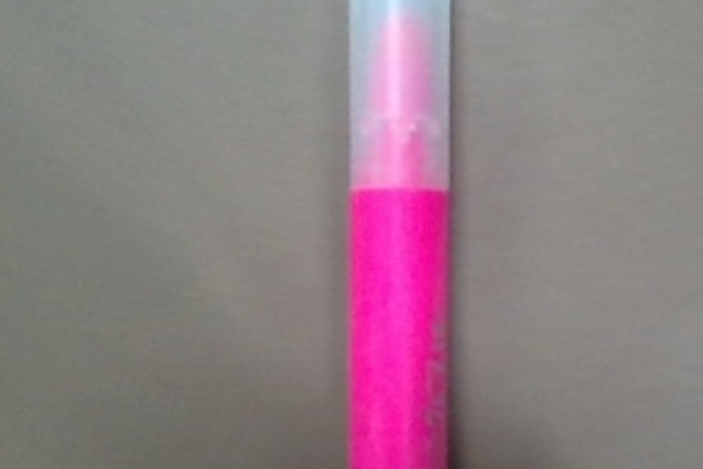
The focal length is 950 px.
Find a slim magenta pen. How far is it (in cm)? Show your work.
Location: (399, 364)
Edge pixels: (349, 375), (448, 376)
Apparent size = √((448 - 349)² + (376 - 375)²) = 99 px
Actual size ≈ 1.5 cm
Distance = focal length · actual size / apparent size = 950 · 1.5 / 99 = 14.4 cm
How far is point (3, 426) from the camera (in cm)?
15.5
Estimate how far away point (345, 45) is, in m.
0.147
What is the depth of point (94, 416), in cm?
15.4
